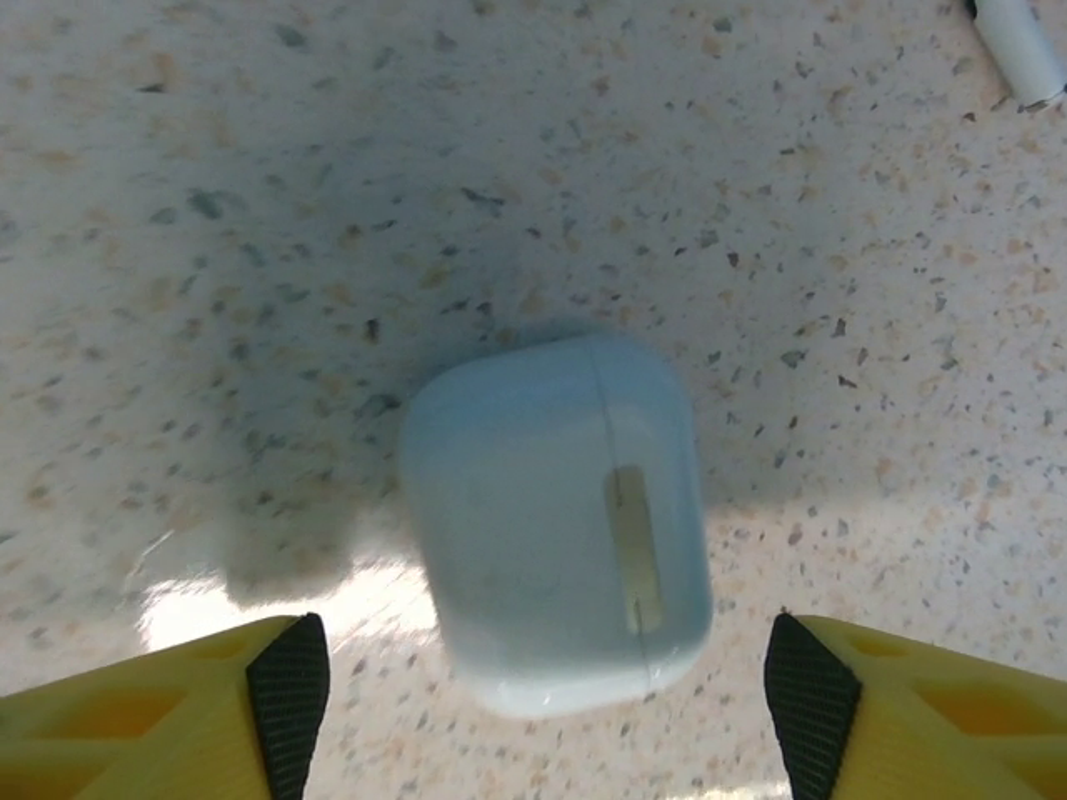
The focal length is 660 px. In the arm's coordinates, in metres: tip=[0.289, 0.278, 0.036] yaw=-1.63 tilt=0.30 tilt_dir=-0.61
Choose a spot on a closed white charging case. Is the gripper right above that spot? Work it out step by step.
Closed white charging case: at (559, 519)
Going straight down, the gripper lands at: (539, 629)
Gap right in the picture ≈ 0.003 m
Gap up in the picture ≈ 0.018 m
Picture right, in the arm's axes = (cos(yaw), sin(yaw)) = (cos(-1.63), sin(-1.63)) = (-0.059, -0.998)
Picture up, in the arm's axes = (-sin(yaw), cos(yaw)) = (0.998, -0.059)
Move = gap right · picture right + gap up · picture up = 0.003 · (-0.059, -0.998) + 0.018 · (0.998, -0.059) = (0.018, -0.004) m
Target = tip + move = (0.289, 0.278) + (0.018, -0.004) = (0.307, 0.274) m
Length of the move = √(0.018² + (-0.004)²) = 0.018 m
Lined up (within 0.02 m)? 0.018 < 0.02, so yes
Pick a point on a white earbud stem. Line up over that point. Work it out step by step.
White earbud stem: at (1021, 40)
Going straight down, the gripper lands at: (539, 629)
Gap right in the picture ≈ 0.079 m
Gap up in the picture ≈ 0.088 m
Picture right, in the arm's axes = (cos(yaw), sin(yaw)) = (cos(-1.63), sin(-1.63)) = (-0.059, -0.998)
Picture up, in the arm's axes = (-sin(yaw), cos(yaw)) = (0.998, -0.059)
Move = gap right · picture right + gap up · picture up = 0.079 · (-0.059, -0.998) + 0.088 · (0.998, -0.059) = (0.083, -0.084) m
Target = tip + move = (0.289, 0.278) + (0.083, -0.084) = (0.372, 0.194) m
Length of the move = √(0.083² + (-0.084)²) = 0.118 m
Lined up already (within 0.02 m)? 0.118 ≥ 0.02, so no
